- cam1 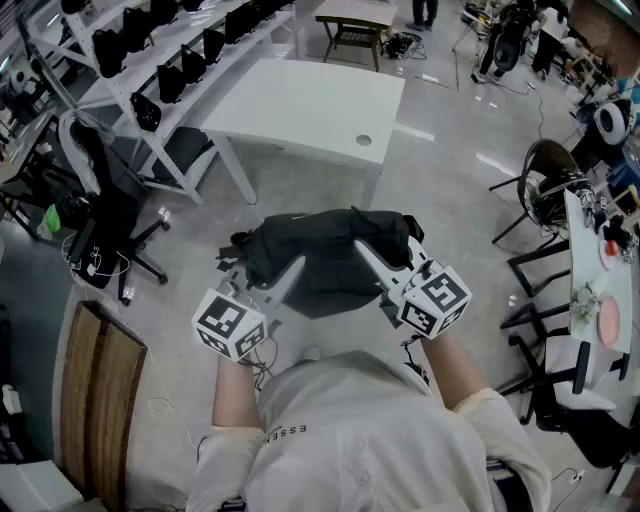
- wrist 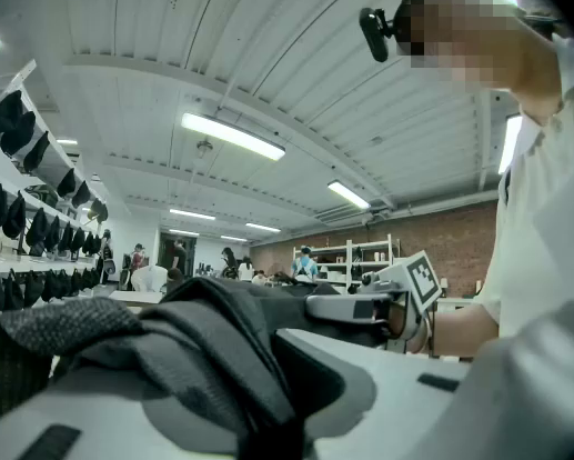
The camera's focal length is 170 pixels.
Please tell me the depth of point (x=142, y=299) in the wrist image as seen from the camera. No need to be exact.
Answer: ~1.5 m
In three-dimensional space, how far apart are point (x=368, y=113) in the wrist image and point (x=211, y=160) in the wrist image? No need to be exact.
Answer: ~2.4 m
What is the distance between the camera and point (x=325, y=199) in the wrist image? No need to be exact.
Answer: ~4.1 m
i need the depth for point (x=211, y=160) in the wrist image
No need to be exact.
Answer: ~2.6 m
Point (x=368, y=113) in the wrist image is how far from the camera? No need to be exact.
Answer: ~1.7 m
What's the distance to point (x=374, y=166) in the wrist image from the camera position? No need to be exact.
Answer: ~2.7 m
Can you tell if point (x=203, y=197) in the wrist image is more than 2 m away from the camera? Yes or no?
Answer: Yes
